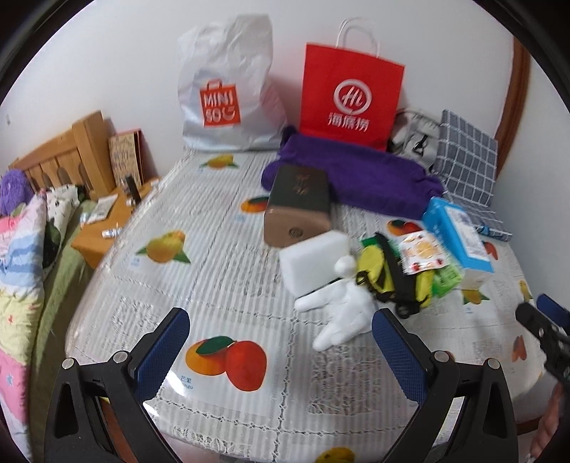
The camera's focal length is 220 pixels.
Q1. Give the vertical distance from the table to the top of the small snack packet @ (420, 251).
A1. 0.059 m

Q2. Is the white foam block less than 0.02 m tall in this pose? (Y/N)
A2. N

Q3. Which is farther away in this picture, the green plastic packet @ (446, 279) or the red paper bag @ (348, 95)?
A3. the red paper bag

